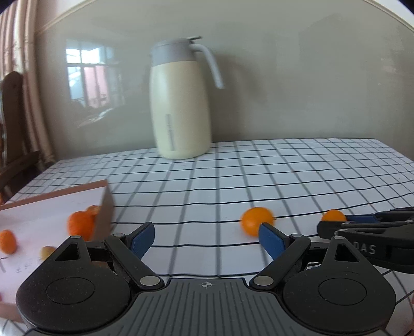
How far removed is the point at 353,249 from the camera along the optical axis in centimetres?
7.0

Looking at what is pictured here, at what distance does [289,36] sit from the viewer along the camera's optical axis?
0.392 meters

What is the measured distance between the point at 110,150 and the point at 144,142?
0.412 ft

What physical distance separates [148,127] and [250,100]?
29.8cm

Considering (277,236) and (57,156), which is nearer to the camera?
(277,236)

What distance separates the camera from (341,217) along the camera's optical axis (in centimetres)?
16.7

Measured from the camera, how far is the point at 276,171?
0.336 metres

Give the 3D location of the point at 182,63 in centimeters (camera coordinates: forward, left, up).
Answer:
(34.2, 5.0, 23.5)

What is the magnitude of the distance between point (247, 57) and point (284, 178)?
34.6 cm

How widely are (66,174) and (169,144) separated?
0.307 m

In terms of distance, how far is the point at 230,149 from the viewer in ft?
1.491

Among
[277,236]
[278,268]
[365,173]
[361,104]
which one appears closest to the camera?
[278,268]

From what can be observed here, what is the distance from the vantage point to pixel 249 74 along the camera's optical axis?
0.454 metres

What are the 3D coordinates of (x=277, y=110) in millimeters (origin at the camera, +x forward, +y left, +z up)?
(492, -197, 194)

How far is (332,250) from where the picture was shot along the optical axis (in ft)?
0.238

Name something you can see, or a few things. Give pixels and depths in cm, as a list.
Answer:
- box [103, 207]: 21.7 cm

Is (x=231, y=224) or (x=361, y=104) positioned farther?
(x=361, y=104)
